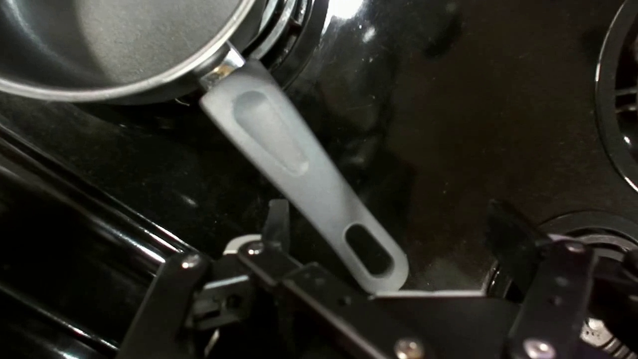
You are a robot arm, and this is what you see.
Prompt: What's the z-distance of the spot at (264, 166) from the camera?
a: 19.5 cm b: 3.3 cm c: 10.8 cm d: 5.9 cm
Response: a

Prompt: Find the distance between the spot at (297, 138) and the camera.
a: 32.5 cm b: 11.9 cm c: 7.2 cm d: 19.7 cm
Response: d

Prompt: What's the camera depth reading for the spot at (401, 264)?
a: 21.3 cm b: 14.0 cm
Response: a

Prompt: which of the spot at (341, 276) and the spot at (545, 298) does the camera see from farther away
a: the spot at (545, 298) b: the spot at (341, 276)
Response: b

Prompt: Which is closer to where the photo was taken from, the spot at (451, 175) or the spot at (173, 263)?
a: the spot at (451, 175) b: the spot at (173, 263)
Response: b

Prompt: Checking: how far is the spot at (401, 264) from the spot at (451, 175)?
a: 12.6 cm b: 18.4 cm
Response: a

